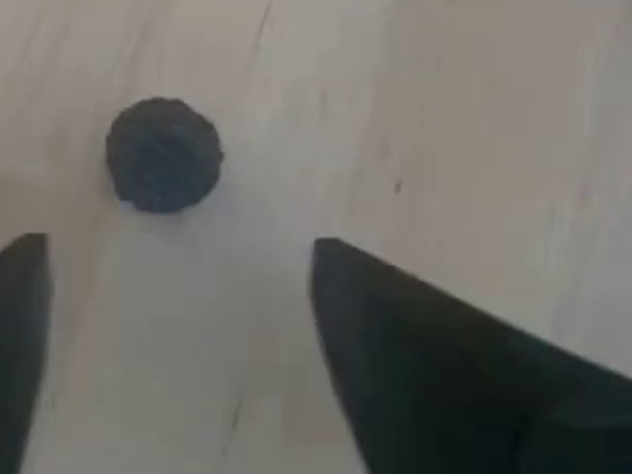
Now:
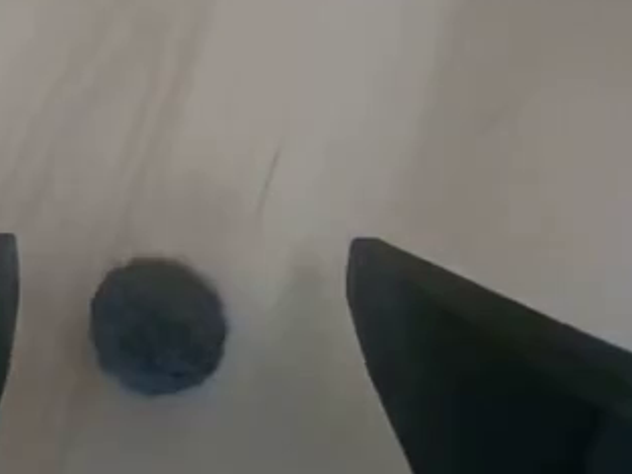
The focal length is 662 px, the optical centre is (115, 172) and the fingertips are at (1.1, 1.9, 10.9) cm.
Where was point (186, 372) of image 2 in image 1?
[187, 194]
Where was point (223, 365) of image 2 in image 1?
[220, 189]
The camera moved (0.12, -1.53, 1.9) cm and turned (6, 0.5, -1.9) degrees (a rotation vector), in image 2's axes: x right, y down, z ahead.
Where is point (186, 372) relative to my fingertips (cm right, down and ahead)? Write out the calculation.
Match in image 1: (187, 194)
Lens distortion: small
Corrected for the turn = (187, 194) rotated by (-6, -0.5, 1.9) degrees = (180, 266)
Shift in y = 266 - 372 = -106 px
Pixels from centre = 266 - 172 = 94 px
Depth = (focal length * move down - pixels from centre * move ahead) / shift = (662 * (-1.53) - 94 * 1.9) / (-106) = (-1012.86 - 178.6) / (-106) = -1191.46 / (-106) = 11.2 cm
Right of the camera = (x - centre x) * depth / focal length = (186 - 115) * 11.2 / 662 = 1.2 cm
Down from the camera = (y - centre y) * depth / focal length = (372 - 172) * 11.2 / 662 = 3.4 cm
Offset = (right, down, depth) - fingertips = (1.2, 3.4, 11.2) - (1.1, 1.9, 10.9) = (0.1, 1.5, 0.3) cm
Between the fingers? maybe
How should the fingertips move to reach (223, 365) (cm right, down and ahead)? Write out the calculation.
Match in image 1: (220, 189)
Lens distortion: small
Corrected for the turn = (220, 189) rotated by (-6, -0.5, 1.9) degrees = (213, 262)
Shift in y = 262 - 365 = -103 px
Pixels from centre = 262 - 172 = 90 px
Depth = (focal length * move down - pixels from centre * move ahead) / shift = (662 * (-1.53) - 90 * 1.9) / (-103) = (-1012.86 - 171) / (-103) = -1183.86 / (-103) = 11.5 cm
Right of the camera = (x - centre x) * depth / focal length = (223 - 115) * 11.5 / 662 = 1.9 cm
Down from the camera = (y - centre y) * depth / focal length = (365 - 172) * 11.5 / 662 = 3.4 cm
Offset = (right, down, depth) - fingertips = (1.9, 3.4, 11.5) - (1.1, 1.9, 10.9) = (0.8, 1.5, 0.6) cm
Between the fingers? maybe
